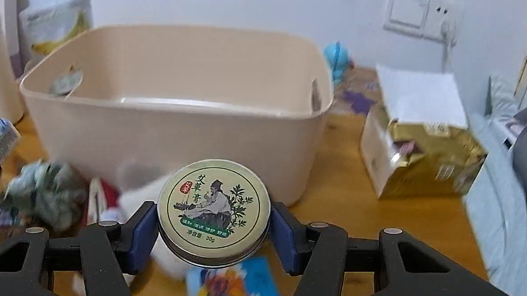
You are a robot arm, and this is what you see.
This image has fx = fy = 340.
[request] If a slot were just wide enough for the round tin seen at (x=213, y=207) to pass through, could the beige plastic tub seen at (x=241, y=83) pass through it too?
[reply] no
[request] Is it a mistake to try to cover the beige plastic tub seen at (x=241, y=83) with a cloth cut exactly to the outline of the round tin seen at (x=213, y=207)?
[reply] yes
